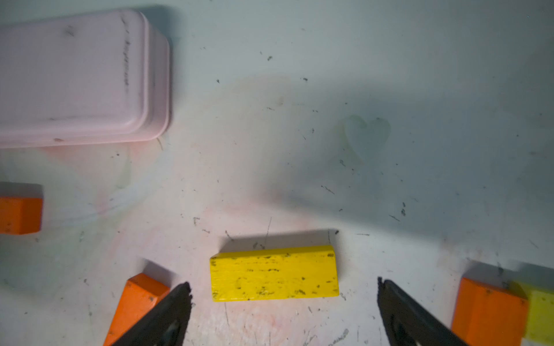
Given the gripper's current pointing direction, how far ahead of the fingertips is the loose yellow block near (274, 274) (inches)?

Something like 1.3 in.

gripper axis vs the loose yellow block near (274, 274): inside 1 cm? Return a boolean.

False

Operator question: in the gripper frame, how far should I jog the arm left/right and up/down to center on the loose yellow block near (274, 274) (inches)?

You'd move 0.2 in to the left and 1.2 in down.

